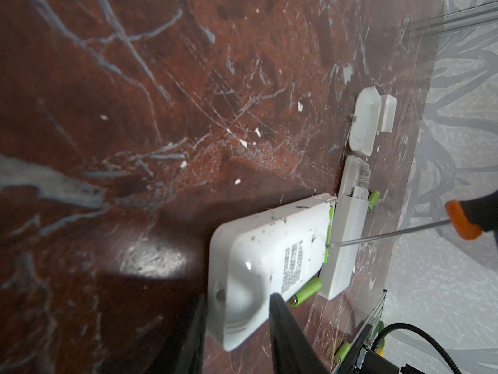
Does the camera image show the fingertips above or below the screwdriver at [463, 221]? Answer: below
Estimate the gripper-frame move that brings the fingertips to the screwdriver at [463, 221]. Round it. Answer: right: 4 in / up: 1 in / forward: 1 in
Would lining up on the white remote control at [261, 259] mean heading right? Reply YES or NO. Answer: YES
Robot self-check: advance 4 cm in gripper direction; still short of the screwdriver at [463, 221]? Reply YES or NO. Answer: NO
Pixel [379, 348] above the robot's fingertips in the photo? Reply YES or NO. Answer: NO
